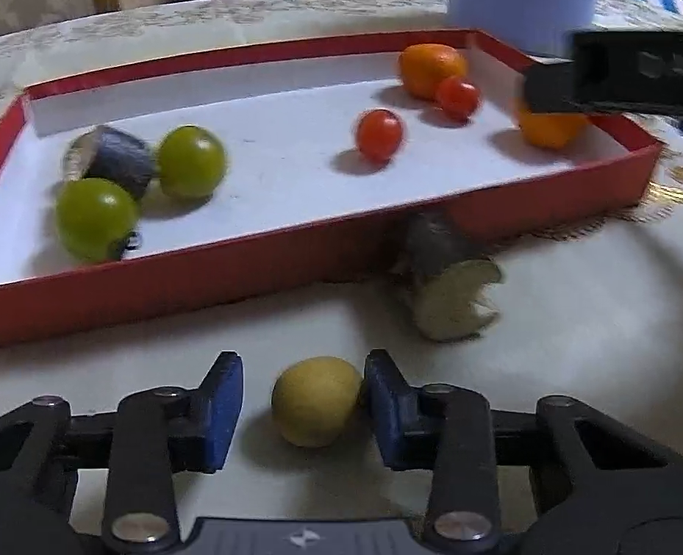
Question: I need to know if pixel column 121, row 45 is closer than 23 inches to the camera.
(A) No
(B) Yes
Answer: B

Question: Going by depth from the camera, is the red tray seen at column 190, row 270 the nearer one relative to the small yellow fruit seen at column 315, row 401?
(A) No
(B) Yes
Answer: A

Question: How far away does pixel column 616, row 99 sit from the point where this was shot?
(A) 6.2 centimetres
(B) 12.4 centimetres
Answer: B

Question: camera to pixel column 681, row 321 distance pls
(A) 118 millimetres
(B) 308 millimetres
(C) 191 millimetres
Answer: C

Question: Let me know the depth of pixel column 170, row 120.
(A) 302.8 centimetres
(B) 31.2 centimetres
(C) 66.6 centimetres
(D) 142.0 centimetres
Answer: B

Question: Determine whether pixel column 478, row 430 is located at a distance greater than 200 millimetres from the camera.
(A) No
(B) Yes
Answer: A

